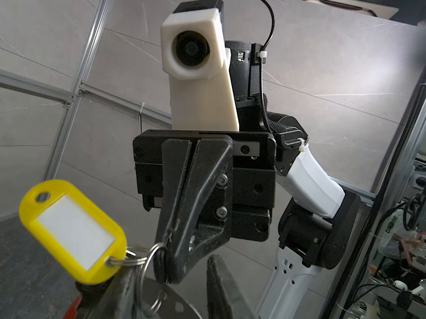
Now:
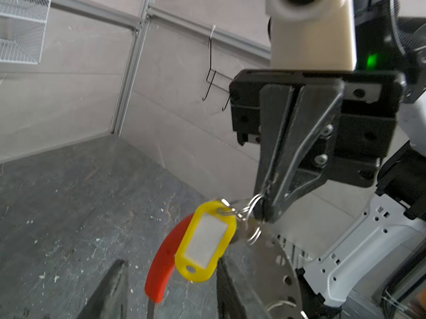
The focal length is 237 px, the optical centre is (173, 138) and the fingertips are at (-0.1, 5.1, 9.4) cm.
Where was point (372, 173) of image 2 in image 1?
[266, 225]
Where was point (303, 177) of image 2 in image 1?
[207, 232]
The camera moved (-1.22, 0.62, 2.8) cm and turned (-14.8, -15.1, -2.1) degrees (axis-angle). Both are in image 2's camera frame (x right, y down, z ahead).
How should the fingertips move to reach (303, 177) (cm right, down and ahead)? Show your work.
Same point in image 1: (207, 232)
Lens distortion: small
Without the rotation = (207, 232) rotated by (14.8, 15.1, 2.1) degrees = (268, 173)
Disparity in x = 268 - 303 = -35 px
Pixels from centre = 268 - 173 = 95 px
Depth = (focal length * move right - pixels from centre * move ahead) / disparity = (237 * (-1.22) - 95 * 2.8) / (-35) = (-289.14 - 266) / (-35) = -555.14 / (-35) = 15.9 cm
Right of the camera = (x - centre x) * depth / focal length = (303 - 173) * 15.9 / 237 = 8.7 cm
Down from the camera = (y - centre y) * depth / focal length = (177 - 138) * 15.9 / 237 = 2.6 cm
Offset = (right, down, depth) - fingertips = (8.7, 2.6, 15.9) - (-0.1, 5.1, 9.4) = (8.8, -2.5, 6.5) cm
Between the fingers? no
